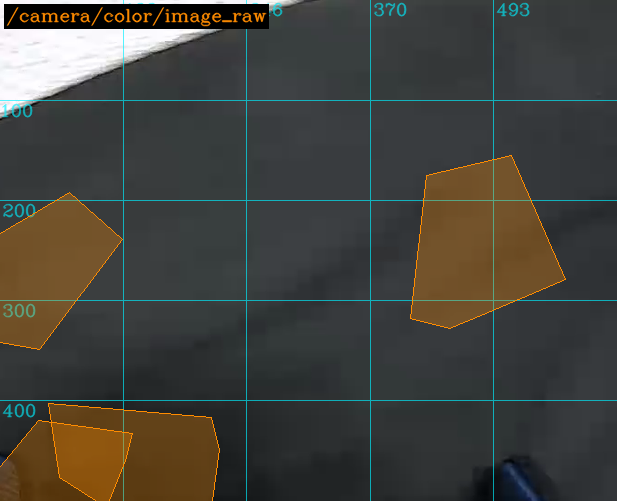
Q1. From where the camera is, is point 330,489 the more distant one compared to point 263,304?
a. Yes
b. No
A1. b.

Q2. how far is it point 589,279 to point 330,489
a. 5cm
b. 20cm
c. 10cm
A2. c.

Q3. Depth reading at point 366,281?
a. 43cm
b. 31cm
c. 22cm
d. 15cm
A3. d.

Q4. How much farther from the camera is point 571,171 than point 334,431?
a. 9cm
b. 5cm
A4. b.

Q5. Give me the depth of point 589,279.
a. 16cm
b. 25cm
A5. a.

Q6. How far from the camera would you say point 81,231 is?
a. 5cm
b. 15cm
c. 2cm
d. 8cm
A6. b.

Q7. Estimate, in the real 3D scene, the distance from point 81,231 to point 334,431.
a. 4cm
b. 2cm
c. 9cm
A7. c.

